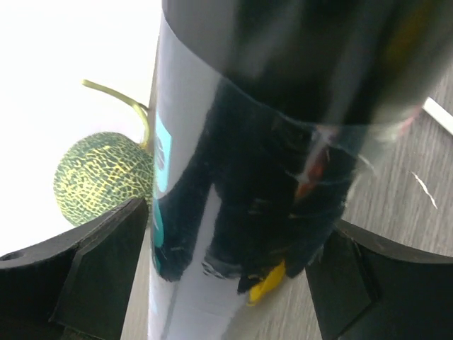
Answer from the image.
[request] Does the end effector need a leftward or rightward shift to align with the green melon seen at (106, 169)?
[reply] Confirmed: left.
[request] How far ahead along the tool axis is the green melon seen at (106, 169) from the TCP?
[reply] Around 87 millimetres forward.
